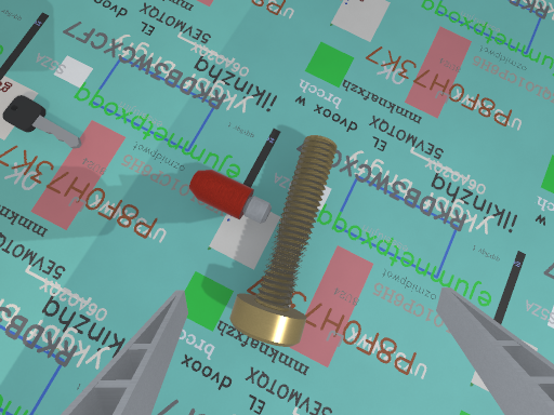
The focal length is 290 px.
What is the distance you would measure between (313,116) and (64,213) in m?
0.164

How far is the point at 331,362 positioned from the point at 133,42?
23.7 centimetres

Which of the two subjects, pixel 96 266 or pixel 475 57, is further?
pixel 475 57

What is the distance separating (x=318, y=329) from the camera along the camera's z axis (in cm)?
16.7

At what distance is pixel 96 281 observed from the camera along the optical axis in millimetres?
165

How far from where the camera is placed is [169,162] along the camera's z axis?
17.8 centimetres

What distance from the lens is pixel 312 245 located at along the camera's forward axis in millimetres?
174

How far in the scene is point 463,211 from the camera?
0.597 ft

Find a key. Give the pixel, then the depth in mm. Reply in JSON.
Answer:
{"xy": [35, 119], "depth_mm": 175}

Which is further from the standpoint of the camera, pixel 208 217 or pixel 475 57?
pixel 475 57

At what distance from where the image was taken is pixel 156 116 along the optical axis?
18.2 centimetres

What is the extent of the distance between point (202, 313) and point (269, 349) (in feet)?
0.143

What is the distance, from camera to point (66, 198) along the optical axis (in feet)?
0.564

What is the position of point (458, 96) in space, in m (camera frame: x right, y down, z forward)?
(0.123, -0.075, 0.194)

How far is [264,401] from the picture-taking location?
160 mm

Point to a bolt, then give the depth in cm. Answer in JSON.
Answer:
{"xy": [294, 227], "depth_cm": 14.7}

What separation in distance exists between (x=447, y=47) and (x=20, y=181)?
0.956 ft

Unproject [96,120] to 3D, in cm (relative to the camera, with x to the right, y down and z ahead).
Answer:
(-11.3, -5.5, 18.0)

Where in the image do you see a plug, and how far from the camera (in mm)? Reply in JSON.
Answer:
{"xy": [228, 196], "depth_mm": 157}
